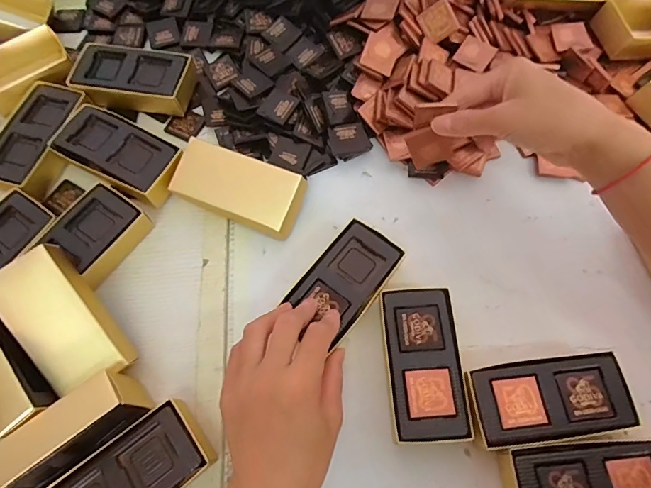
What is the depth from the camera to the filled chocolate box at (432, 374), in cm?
33.8
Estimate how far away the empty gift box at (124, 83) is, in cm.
43.7
